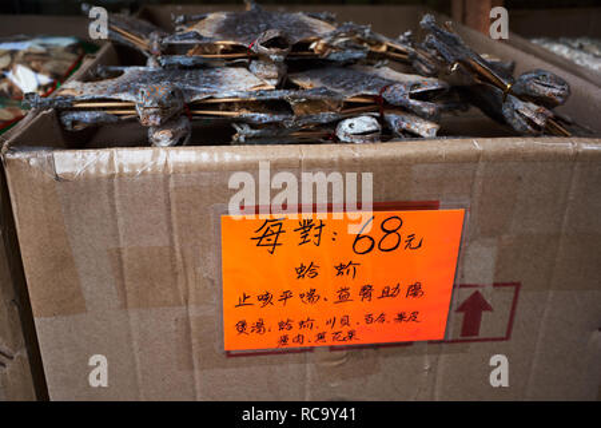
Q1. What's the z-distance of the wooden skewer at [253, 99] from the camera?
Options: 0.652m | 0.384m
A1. 0.652m

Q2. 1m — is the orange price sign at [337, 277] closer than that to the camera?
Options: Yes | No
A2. Yes

